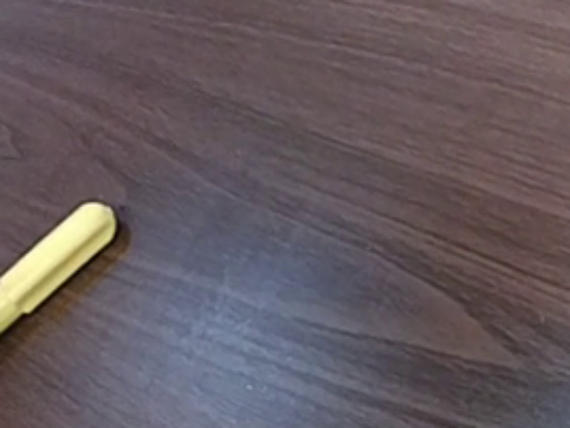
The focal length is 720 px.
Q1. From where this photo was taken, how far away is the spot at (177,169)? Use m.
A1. 0.312

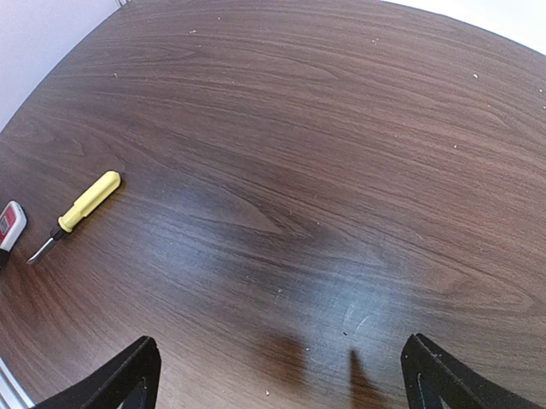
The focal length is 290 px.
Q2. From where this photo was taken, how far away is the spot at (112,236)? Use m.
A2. 0.243

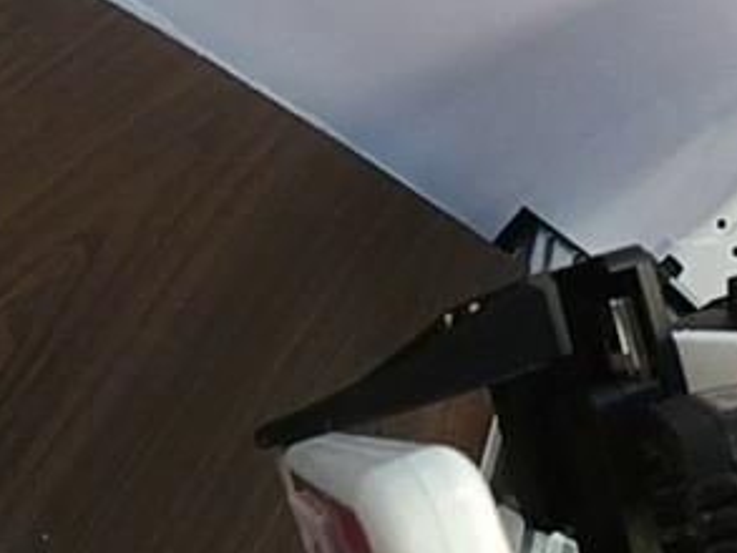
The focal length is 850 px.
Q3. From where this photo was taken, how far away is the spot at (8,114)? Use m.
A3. 0.518

